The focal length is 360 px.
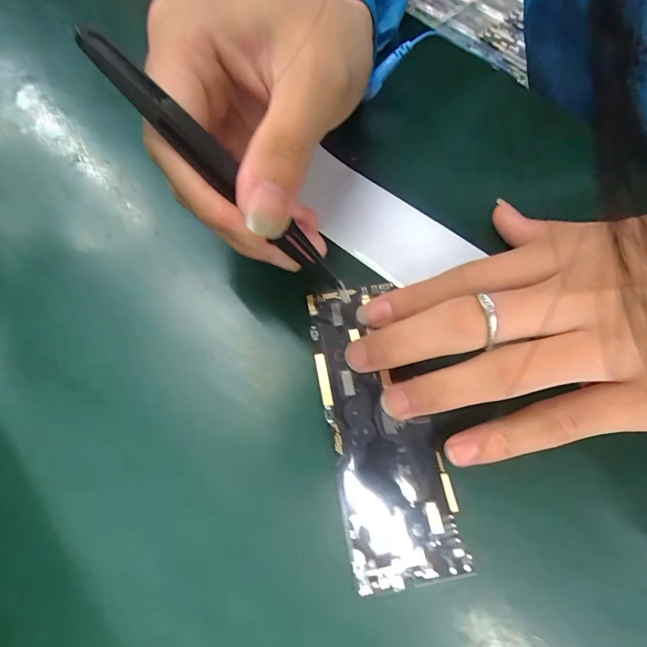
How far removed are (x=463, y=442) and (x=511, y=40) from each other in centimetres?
69.7

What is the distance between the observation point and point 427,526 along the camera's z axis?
143mm

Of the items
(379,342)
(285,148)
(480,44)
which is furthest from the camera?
(480,44)

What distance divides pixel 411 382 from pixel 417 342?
21 mm

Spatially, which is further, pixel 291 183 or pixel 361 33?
pixel 361 33

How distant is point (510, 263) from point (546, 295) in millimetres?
23

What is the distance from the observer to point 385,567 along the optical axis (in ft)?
0.452

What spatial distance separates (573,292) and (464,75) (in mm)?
194

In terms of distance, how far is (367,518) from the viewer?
144mm

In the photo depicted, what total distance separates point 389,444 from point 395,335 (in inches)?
1.87

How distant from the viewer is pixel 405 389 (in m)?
0.151

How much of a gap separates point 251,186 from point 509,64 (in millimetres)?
656

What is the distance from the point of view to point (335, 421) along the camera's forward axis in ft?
0.518

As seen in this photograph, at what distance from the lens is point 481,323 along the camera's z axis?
129mm

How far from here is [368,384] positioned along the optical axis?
0.540 feet

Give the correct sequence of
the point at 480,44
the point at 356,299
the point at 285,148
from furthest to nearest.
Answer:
the point at 480,44 → the point at 356,299 → the point at 285,148

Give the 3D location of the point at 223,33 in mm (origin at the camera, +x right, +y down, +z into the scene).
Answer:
(-34, -100, 125)

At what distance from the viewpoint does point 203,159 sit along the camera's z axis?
0.410ft

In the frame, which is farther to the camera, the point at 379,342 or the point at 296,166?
the point at 379,342

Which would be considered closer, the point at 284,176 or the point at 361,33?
the point at 284,176

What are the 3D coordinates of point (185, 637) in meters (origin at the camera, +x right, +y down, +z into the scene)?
(-0.086, 0.196, 0.228)

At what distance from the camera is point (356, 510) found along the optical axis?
145 mm

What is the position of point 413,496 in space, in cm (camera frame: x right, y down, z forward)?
(3.6, 7.0, 14.7)
